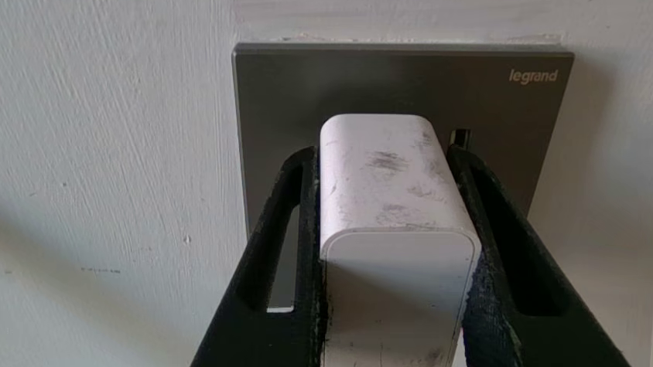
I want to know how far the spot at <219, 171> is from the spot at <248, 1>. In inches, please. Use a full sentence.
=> The distance separating the spot at <219, 171> and the spot at <248, 1> is roughly 2.0 inches.
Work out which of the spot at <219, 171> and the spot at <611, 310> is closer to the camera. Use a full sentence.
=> Comparing the spot at <219, 171> and the spot at <611, 310>, the smaller distance from the camera belongs to the spot at <219, 171>.
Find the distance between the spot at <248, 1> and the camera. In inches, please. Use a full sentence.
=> As far as I can tell, the spot at <248, 1> is 4.8 inches from the camera.
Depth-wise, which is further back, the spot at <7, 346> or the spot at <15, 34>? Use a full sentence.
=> Of the spot at <7, 346> and the spot at <15, 34>, the more distant from the viewpoint is the spot at <7, 346>.
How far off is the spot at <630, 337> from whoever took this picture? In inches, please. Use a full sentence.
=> The depth of the spot at <630, 337> is 7.5 inches.
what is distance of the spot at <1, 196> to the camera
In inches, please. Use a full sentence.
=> From the lens, the spot at <1, 196> is about 6.0 inches away.
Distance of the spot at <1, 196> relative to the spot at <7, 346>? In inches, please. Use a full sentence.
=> A straight line from the spot at <7, 346> to the spot at <1, 196> would be 2.8 inches long.
